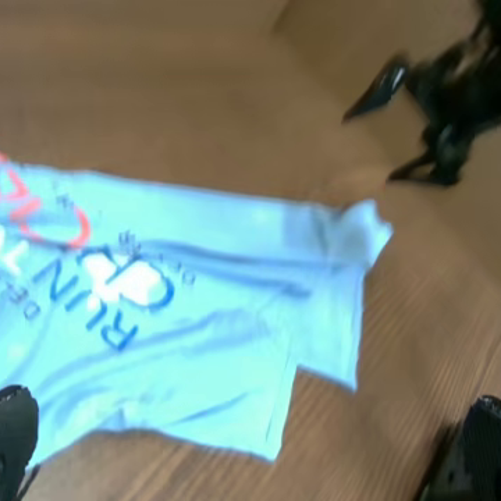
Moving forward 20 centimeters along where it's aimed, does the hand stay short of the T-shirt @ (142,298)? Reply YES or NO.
YES
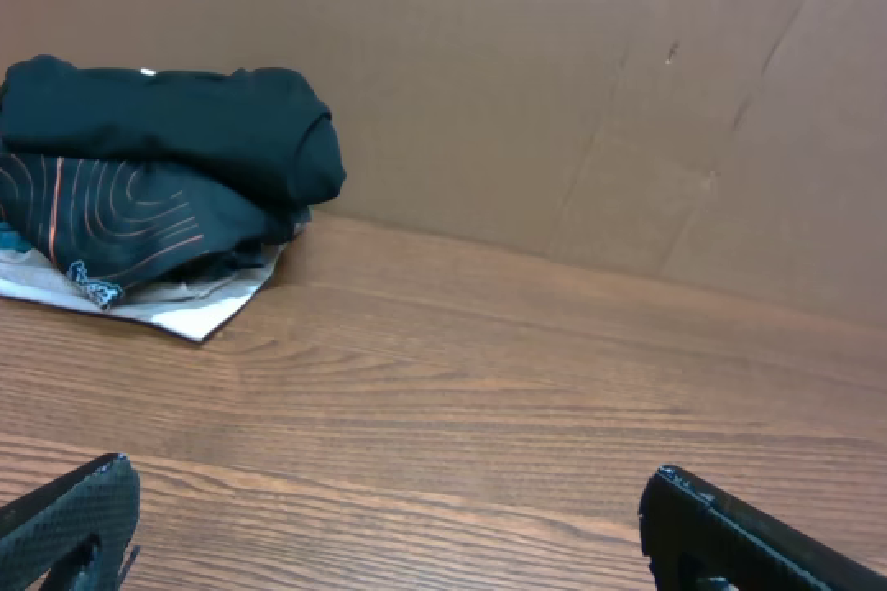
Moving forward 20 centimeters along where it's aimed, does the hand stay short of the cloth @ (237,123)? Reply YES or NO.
YES
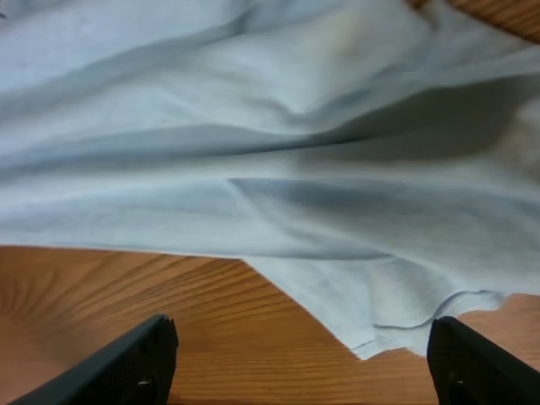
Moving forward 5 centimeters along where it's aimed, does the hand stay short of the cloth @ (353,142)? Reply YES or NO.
YES
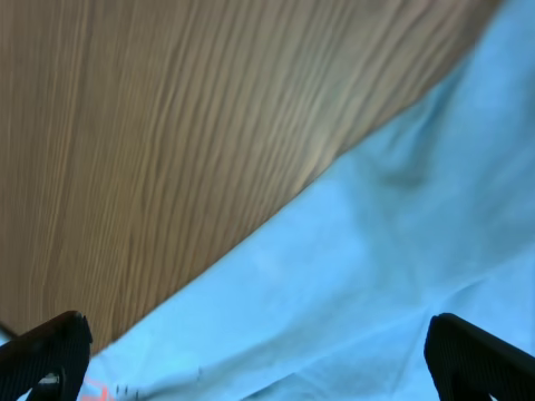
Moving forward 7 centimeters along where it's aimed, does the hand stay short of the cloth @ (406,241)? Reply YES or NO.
YES
